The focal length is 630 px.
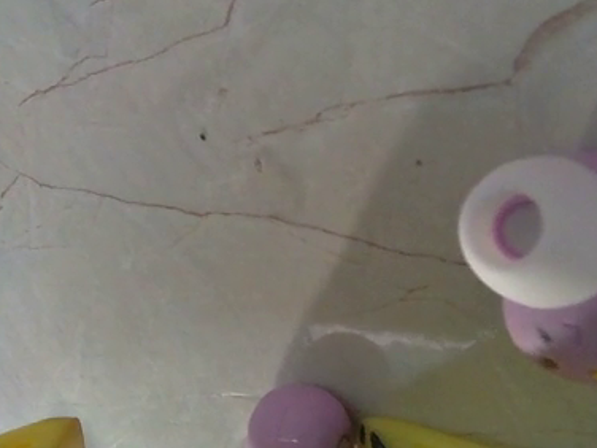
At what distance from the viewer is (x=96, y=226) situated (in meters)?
0.109

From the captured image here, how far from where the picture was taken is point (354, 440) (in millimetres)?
94

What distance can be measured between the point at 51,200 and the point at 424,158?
7.2cm

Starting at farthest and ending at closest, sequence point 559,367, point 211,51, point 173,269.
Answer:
point 173,269, point 211,51, point 559,367

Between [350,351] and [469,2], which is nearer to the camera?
[469,2]

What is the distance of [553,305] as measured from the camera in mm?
54

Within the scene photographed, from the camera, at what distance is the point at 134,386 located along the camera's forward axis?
122 mm

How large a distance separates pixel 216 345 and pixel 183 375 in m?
0.013

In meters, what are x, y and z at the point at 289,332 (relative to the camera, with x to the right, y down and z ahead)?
(-0.001, 0.016, 0.095)

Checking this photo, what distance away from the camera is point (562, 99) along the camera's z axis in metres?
0.064

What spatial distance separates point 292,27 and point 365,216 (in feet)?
0.082

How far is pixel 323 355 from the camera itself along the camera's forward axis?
93 mm

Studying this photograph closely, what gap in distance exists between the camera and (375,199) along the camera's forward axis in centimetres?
7.9

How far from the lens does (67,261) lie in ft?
0.384

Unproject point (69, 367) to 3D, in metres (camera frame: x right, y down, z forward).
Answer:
(-0.051, 0.032, 0.133)

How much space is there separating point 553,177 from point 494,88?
1.8 centimetres

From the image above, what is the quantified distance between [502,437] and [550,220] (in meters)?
0.042

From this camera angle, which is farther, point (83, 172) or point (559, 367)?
point (83, 172)

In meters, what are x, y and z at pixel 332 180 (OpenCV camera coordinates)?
(0.004, -0.006, 0.081)

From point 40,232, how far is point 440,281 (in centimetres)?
7.9

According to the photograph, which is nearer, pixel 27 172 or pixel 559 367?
pixel 559 367

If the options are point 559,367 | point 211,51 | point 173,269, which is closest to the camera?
point 559,367

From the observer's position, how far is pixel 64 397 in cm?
13.9
